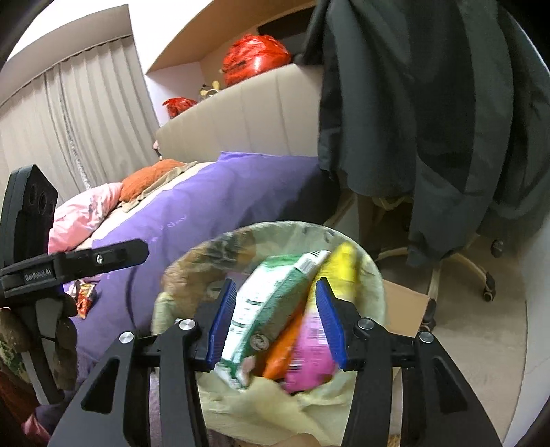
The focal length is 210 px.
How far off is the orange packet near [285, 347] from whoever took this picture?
Depth: 15.6 cm.
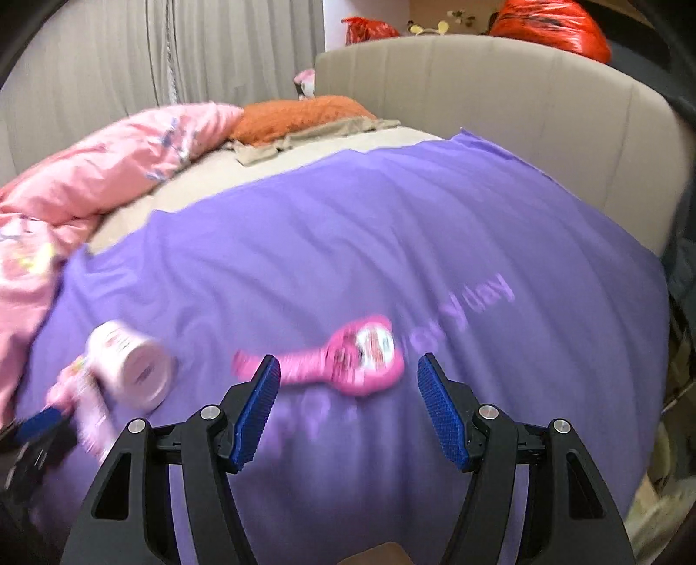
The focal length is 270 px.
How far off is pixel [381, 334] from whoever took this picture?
Depth: 15.1 cm.
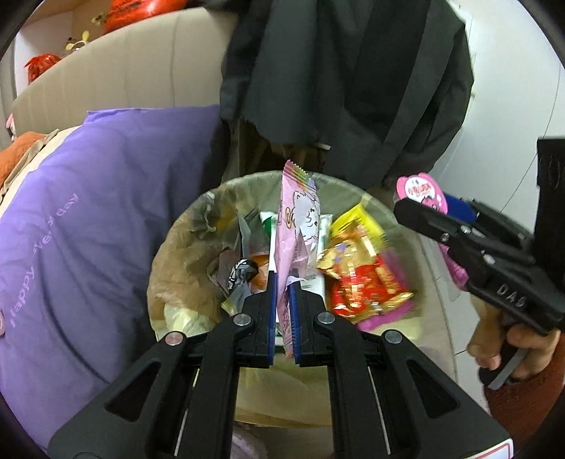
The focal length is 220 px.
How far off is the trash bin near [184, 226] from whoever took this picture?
Depth: 16.1 cm.
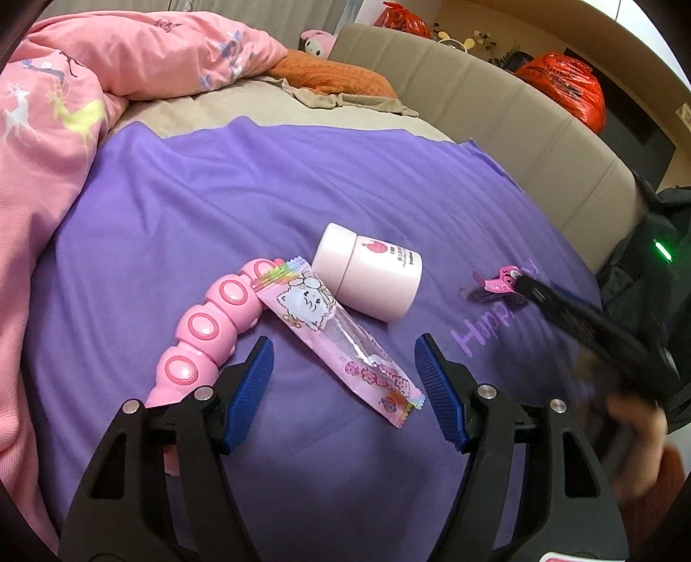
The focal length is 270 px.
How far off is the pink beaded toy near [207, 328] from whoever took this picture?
Depth: 11.5 cm.
